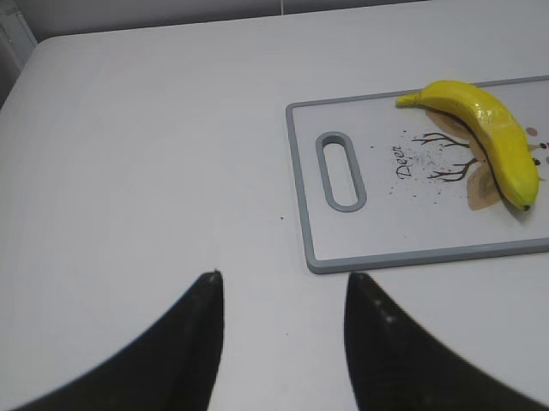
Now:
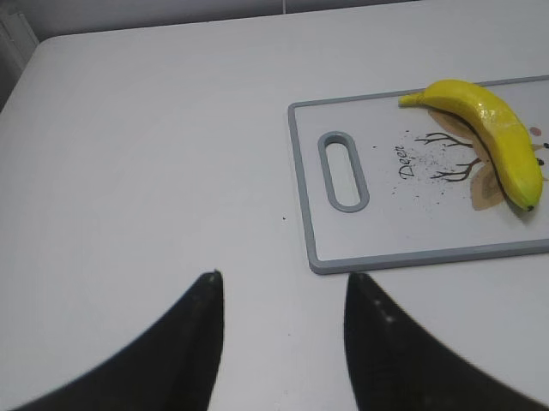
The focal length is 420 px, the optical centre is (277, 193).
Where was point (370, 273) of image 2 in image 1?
[369, 273]
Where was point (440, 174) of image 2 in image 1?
[437, 174]
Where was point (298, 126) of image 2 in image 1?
[296, 126]
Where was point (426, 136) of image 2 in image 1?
[423, 136]
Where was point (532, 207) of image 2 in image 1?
[528, 207]
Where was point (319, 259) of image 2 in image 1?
[317, 258]
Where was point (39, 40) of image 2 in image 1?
[37, 41]
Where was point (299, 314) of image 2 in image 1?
[297, 313]
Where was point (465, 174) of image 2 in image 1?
[462, 174]
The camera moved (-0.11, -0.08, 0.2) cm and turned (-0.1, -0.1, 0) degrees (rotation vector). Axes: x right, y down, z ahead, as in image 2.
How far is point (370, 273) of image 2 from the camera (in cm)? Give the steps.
Same point in image 1: (369, 273)
Lens distortion: small
Without the rotation = (369, 273) rotated by (0.1, 0.1, 0) degrees = (370, 272)
Disparity in y = 272 - 273 = -1 px, too small to triangulate
Depth: about 36.8 cm
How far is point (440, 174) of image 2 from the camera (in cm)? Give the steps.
Same point in image 1: (437, 174)
Lens distortion: small
Without the rotation = (437, 174) rotated by (0.1, 0.1, 0) degrees = (438, 173)
Disparity in x = 438 - 440 = -2 px, too small to triangulate
Depth: about 42.3 cm
